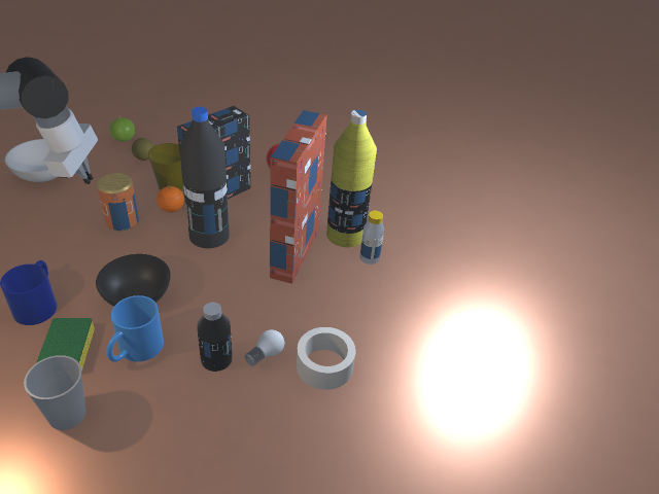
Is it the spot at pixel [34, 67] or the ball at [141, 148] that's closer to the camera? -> the spot at pixel [34, 67]
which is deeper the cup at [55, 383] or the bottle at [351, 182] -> the bottle
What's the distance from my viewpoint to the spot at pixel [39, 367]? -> 3.1 feet
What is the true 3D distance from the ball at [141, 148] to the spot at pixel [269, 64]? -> 2.2 feet
